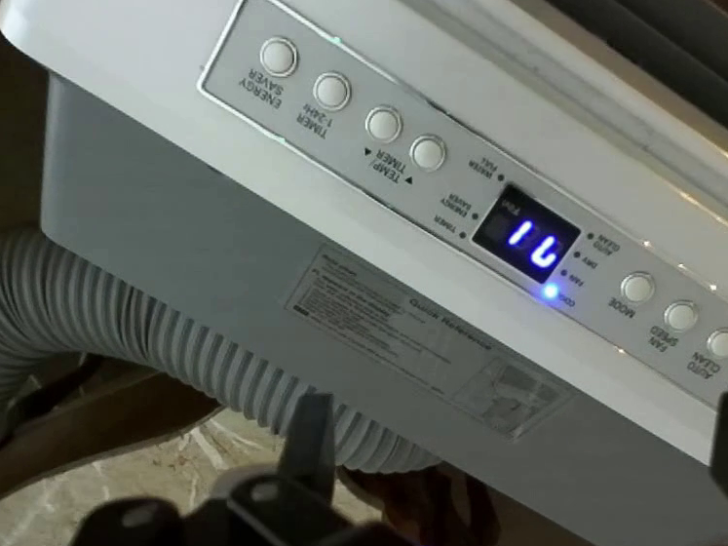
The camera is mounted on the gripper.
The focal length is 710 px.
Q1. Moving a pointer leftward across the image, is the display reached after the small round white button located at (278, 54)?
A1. No.

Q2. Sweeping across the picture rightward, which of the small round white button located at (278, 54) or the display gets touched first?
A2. The small round white button.

